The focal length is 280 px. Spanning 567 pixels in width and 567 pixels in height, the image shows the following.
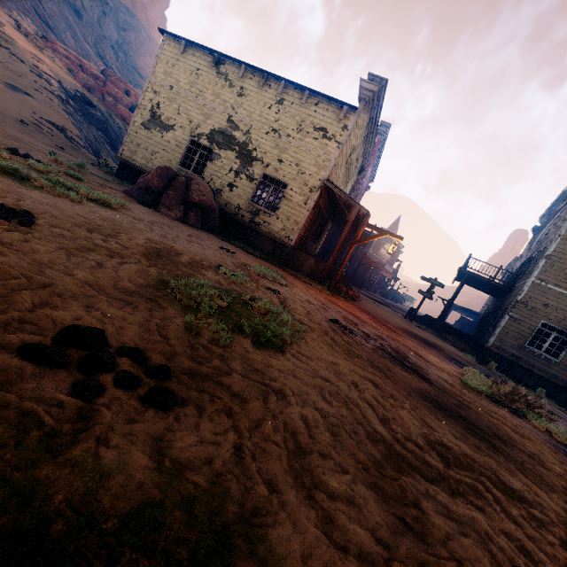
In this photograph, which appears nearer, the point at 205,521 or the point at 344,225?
the point at 205,521

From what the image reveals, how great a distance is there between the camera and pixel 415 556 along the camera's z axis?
4.71ft

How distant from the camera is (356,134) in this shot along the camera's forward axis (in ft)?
43.8

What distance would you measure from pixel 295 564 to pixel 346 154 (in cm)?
1486

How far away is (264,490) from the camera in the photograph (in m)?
1.37

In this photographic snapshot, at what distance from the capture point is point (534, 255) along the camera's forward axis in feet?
57.0

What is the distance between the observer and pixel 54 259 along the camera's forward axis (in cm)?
272

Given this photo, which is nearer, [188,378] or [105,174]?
[188,378]

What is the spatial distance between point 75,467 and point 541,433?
25.7 feet

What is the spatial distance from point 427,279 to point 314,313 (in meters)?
15.7

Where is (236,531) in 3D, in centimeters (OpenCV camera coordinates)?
(-19, 99, 113)

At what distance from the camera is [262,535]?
1164 millimetres

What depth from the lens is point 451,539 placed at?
1.66m

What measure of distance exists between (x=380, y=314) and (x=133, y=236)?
38.4 ft

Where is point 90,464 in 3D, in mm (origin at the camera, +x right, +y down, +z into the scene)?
(-722, 679, 1062)

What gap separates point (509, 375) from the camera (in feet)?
48.1

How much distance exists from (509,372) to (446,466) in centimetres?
1619

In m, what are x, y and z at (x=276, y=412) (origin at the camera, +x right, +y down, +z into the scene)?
(-0.05, 0.92, 2.02)

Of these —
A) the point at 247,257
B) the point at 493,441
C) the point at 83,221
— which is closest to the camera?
the point at 493,441

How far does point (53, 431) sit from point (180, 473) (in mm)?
534

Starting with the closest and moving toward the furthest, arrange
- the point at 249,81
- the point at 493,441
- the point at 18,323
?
1. the point at 18,323
2. the point at 493,441
3. the point at 249,81

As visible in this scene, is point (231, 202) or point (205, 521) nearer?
point (205, 521)

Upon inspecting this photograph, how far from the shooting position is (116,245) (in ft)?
13.1
